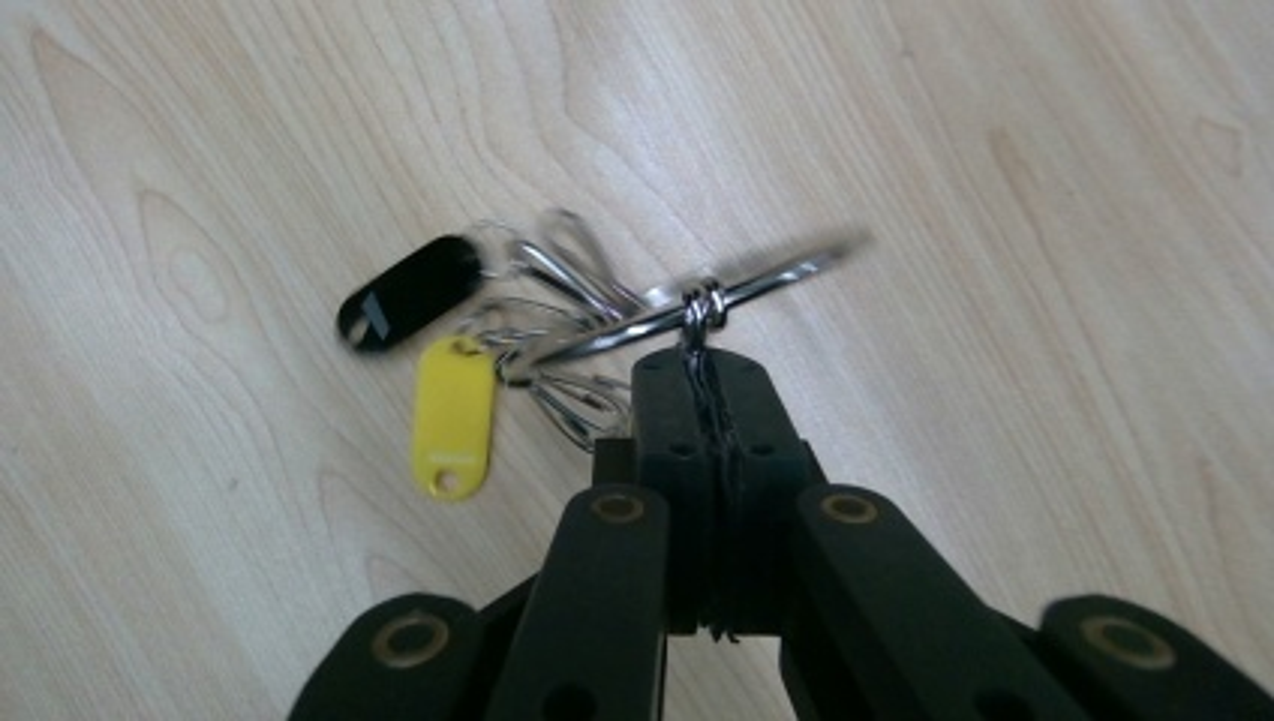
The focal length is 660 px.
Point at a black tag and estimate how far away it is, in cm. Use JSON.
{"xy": [407, 295], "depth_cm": 18.8}
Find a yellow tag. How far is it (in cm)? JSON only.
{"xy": [452, 416], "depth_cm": 18.5}
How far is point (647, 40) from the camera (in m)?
0.192
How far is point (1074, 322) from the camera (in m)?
0.194
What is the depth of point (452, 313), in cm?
18.9
